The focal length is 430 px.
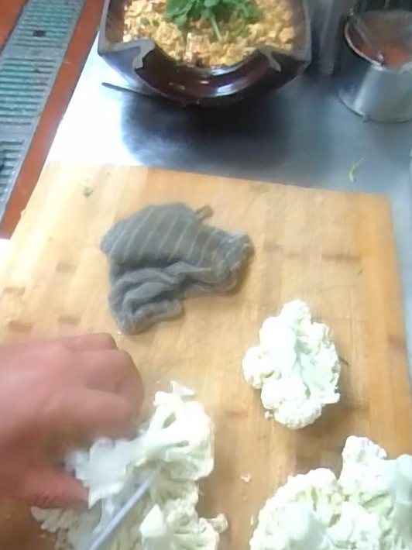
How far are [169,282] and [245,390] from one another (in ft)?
0.373

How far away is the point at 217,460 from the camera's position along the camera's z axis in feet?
1.118

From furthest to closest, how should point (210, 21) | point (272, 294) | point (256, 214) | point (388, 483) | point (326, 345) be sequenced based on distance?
point (210, 21) → point (256, 214) → point (272, 294) → point (326, 345) → point (388, 483)

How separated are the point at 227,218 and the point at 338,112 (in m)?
0.301

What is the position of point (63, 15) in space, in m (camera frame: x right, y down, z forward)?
(-0.642, -1.167, 1.950)

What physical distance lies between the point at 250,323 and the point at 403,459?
6.72 inches

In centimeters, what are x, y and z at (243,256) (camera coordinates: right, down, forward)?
(3.7, -1.8, 42.8)

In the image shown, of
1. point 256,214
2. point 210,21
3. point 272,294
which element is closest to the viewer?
point 272,294

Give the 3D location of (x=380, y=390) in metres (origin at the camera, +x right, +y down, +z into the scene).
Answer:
(0.150, 0.099, 0.373)

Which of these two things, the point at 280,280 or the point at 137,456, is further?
the point at 280,280

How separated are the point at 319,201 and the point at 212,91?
0.182 meters

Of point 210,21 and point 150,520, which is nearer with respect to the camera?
point 150,520

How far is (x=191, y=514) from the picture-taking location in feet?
0.963

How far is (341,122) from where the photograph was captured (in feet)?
2.111

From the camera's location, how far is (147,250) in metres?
0.385

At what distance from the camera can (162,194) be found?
479 millimetres

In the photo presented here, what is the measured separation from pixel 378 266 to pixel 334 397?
0.563ft

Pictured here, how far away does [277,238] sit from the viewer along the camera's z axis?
45.9cm

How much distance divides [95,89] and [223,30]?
198 millimetres

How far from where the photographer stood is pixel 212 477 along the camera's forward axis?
13.21 inches

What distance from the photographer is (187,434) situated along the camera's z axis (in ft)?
0.991

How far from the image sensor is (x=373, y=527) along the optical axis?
27.2 cm

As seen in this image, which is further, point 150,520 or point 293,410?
point 293,410
